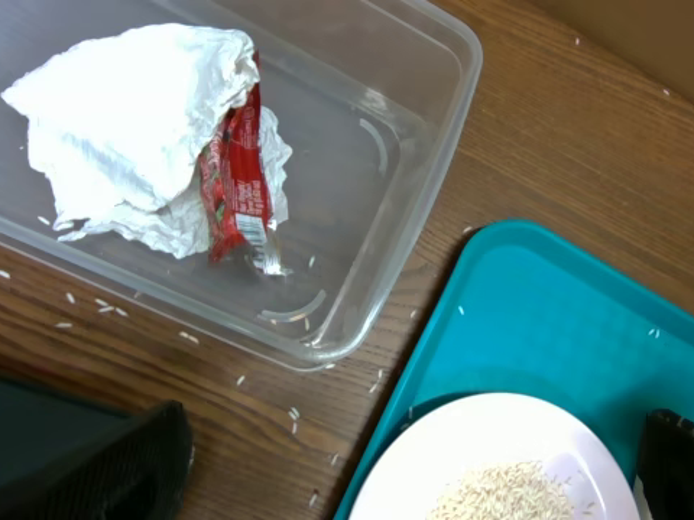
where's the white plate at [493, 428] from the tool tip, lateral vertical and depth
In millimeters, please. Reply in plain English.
Roughly 48 mm to the right, 146 mm down and 142 mm forward.
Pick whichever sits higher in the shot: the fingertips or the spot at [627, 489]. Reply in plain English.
In the shot, the fingertips appear higher than the spot at [627, 489].
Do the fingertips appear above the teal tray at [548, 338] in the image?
No.
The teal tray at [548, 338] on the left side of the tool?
no
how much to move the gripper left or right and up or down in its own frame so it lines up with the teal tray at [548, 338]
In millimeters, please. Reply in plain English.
To line the gripper up with the teal tray at [548, 338] in its own frame, it should move 92 mm to the right and 120 mm down.
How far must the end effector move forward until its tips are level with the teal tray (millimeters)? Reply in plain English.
199 mm.
